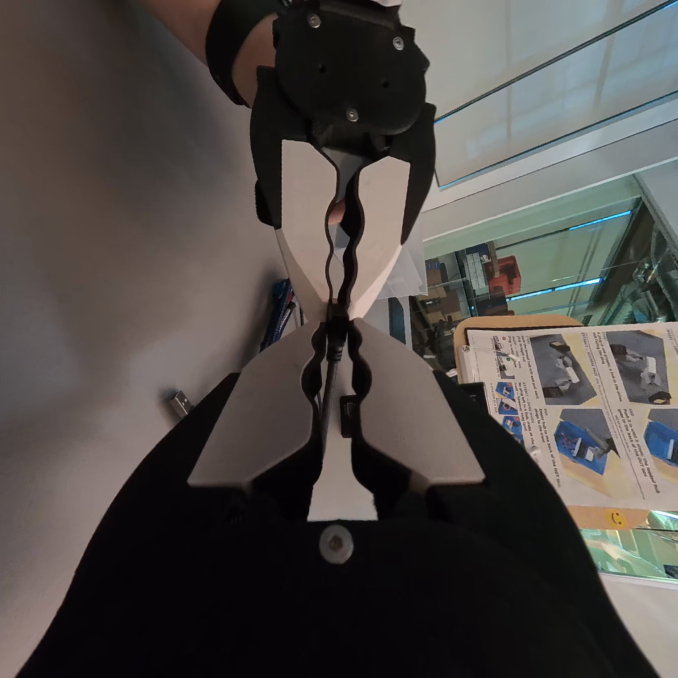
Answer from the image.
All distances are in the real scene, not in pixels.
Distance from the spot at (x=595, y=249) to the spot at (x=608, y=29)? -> 2786 mm
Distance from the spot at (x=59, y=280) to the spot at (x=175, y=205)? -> 93 mm
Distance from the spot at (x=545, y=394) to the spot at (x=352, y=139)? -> 514 mm
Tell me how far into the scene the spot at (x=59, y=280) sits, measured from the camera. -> 141 mm
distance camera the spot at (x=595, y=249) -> 4120 mm
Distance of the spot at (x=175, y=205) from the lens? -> 205 mm
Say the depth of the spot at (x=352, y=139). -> 148 mm
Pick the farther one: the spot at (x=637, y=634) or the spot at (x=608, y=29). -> the spot at (x=637, y=634)
